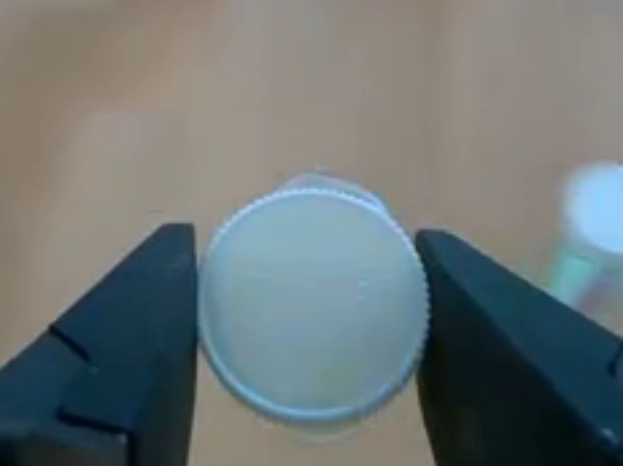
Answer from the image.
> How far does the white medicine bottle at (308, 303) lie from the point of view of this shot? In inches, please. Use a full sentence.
Along the camera's viewing axis, the white medicine bottle at (308, 303) is 3.8 inches out.
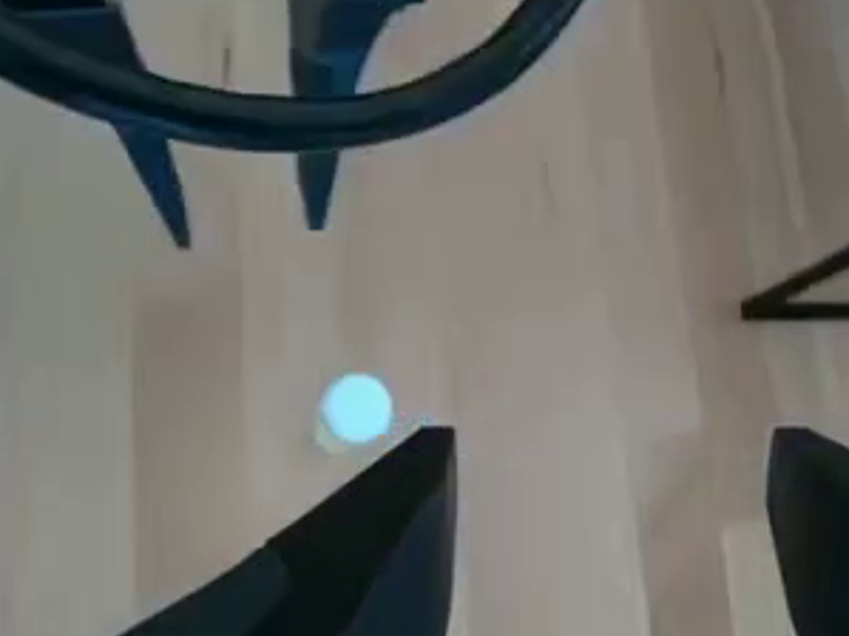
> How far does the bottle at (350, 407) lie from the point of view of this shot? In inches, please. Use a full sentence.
Along the camera's viewing axis, the bottle at (350, 407) is 14.6 inches out.
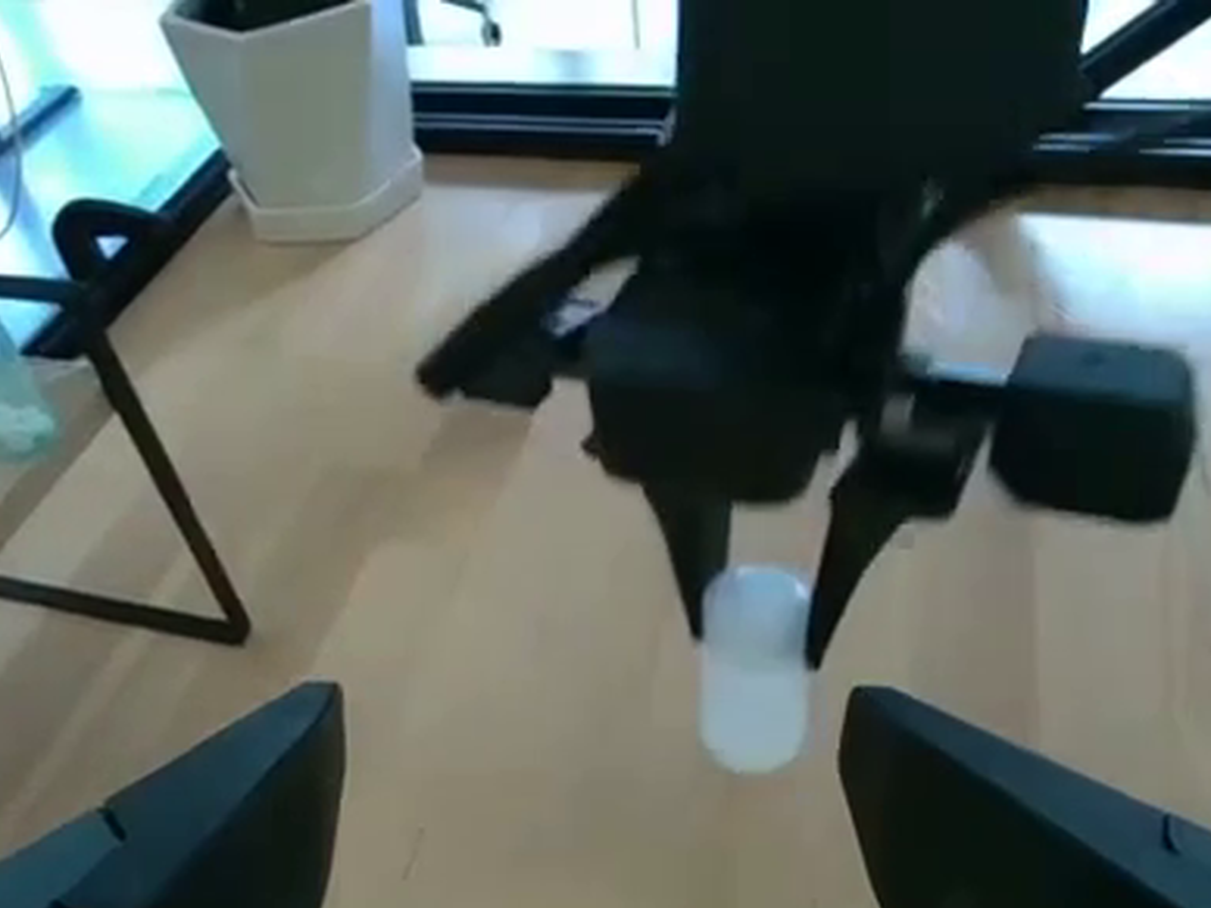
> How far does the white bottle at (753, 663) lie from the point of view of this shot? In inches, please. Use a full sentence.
Along the camera's viewing axis, the white bottle at (753, 663) is 12.1 inches out.
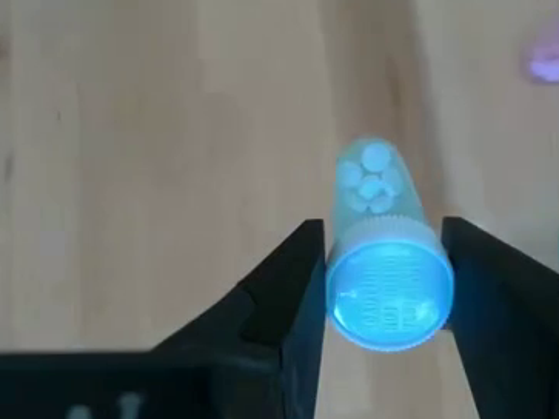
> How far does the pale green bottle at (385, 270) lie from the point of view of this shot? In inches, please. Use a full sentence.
Along the camera's viewing axis, the pale green bottle at (385, 270) is 3.7 inches out.
